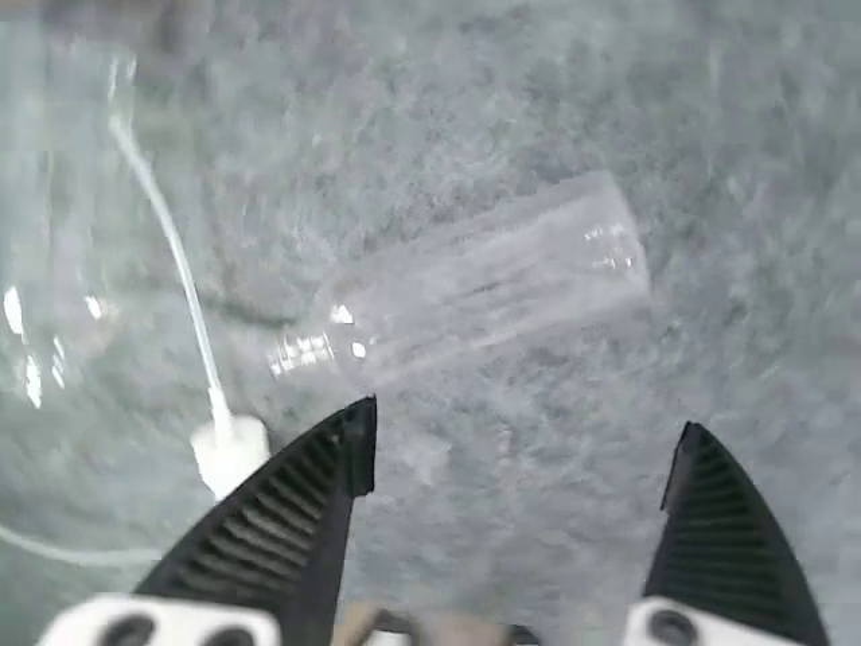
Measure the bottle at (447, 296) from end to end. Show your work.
Actual size ≈ 12.9 cm
Edges: (267, 357), (636, 234)
Size in the image = √((636 − 267)² + (357 − 234)²) = 389 px
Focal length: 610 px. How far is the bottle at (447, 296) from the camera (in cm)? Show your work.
Distance from the camera = focal length × actual size / size in the image = 610 × 12.9 / 389 = 20.2 cm
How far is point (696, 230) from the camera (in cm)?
19.0
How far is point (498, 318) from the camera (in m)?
0.202
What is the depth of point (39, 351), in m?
0.218
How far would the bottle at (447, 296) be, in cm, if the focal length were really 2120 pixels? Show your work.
Distance from the camera = focal length × actual size / size in the image = 2120 × 12.9 / 389 = 70.3 cm
